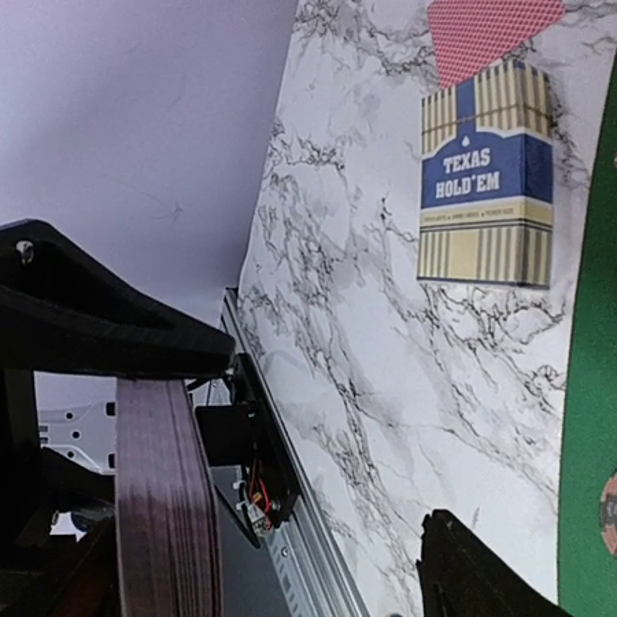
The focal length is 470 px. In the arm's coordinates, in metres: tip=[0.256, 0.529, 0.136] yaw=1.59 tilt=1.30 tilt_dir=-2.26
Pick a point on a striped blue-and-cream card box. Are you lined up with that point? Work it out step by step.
Striped blue-and-cream card box: pixel (488, 146)
Going straight down, the gripper lands at: (592, 471)
Error right in the image ≈ -0.016 m
Error up in the image ≈ 0.127 m
Image right, in the arm's axes = (cos(yaw), sin(yaw)) = (cos(1.59), sin(1.59)) = (-0.019, 1.000)
Image up, in the arm's axes = (-sin(yaw), cos(yaw)) = (-1.000, -0.019)
Move = error right × image right + error up × image up = -0.016 × (-0.019, 1.000) + 0.127 × (-1.000, -0.019) = (-0.127, -0.018) m
Target = tip + move = (0.256, 0.529) + (-0.127, -0.018) = (0.129, 0.511) m
Length of the move = √((-0.127)² + (-0.018)²) = 0.128 m
Lined up (within 0.02 m)? 0.128 ≥ 0.02, so no
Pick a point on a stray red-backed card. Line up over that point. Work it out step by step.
Stray red-backed card: pixel (481, 18)
Going straight down, the gripper lands at: (592, 471)
Error right in the image ≈ -0.011 m
Error up in the image ≈ 0.207 m
Image right, in the arm's axes = (cos(yaw), sin(yaw)) = (cos(1.59), sin(1.59)) = (-0.019, 1.000)
Image up, in the arm's axes = (-sin(yaw), cos(yaw)) = (-1.000, -0.019)
Move = error right × image right + error up × image up = -0.011 × (-0.019, 1.000) + 0.207 × (-1.000, -0.019) = (-0.207, -0.015) m
Target = tip + move = (0.256, 0.529) + (-0.207, -0.015) = (0.049, 0.514) m
Length of the move = √((-0.207)² + (-0.015)²) = 0.208 m
Lined up already (within 0.02 m)? 0.208 ≥ 0.02, so no
